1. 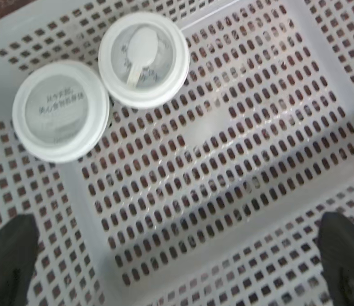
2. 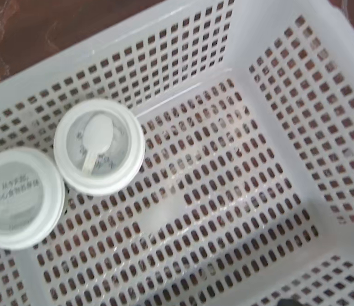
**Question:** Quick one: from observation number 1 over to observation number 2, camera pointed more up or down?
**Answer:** up

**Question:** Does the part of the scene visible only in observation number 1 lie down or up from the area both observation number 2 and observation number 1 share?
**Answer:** down

